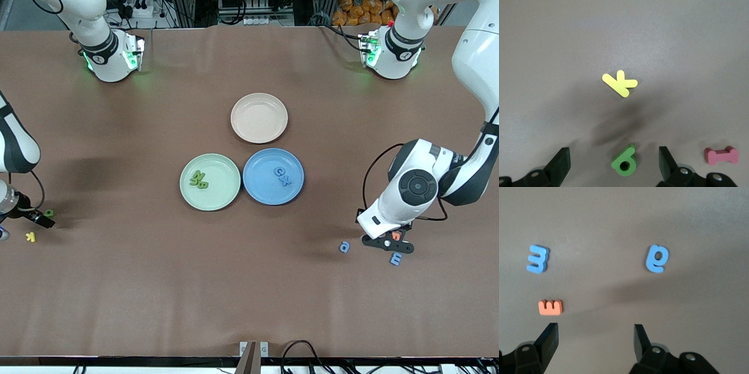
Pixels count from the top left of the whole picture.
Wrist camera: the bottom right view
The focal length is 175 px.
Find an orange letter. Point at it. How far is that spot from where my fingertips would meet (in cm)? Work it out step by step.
Where the fingertips would meet: at (595, 335), depth ≈ 16.4 cm
Orange letter: at (550, 307), depth ≈ 24.4 cm
Ahead = object depth − fingertip depth = 24.4 − 16.4 = 8.0 cm
Right of the fingertips ≈ -6.8 cm
Down from the fingertips ≈ -1.0 cm
Distance = √(ahead² + right² + down²) = √(8.0² + (-6.8)² + (-1.0)²) = 10.5 cm
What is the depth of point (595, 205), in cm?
22.1
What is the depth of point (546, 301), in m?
0.251
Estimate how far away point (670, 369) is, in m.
0.102
